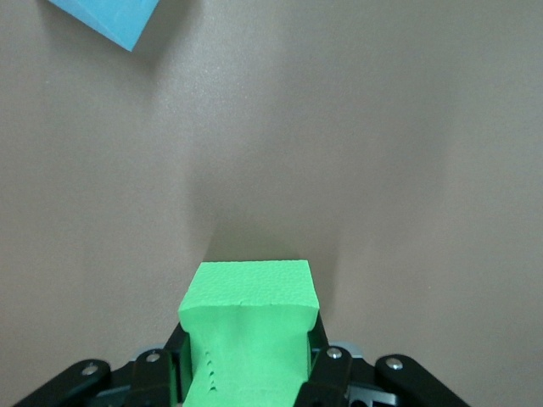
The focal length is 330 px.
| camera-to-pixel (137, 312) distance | 0.19 meters |
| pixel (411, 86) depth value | 0.18 meters |
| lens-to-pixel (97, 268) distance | 0.19 meters |
